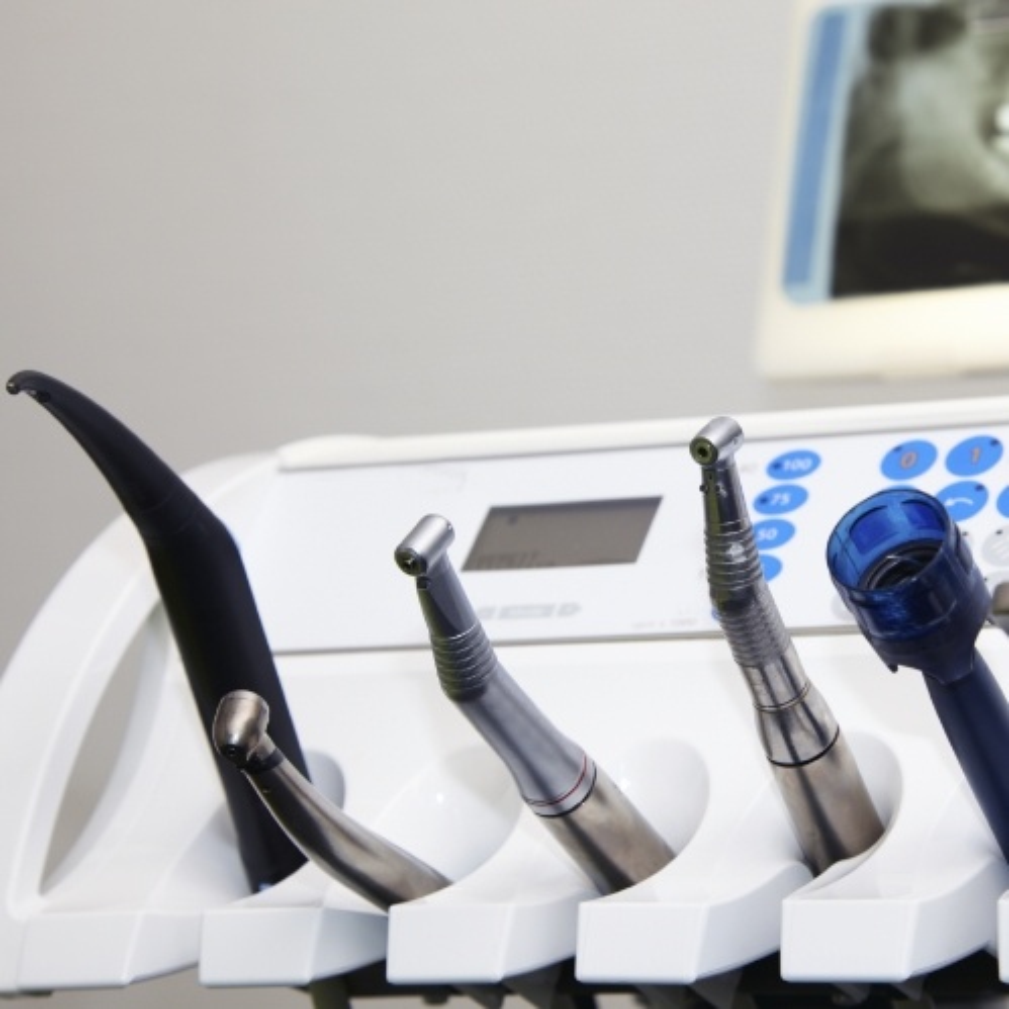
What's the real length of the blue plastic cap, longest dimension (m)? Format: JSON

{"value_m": 0.045}

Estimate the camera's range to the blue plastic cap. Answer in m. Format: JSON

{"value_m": 0.671}

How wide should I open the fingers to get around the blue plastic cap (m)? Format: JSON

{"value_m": 0.030}

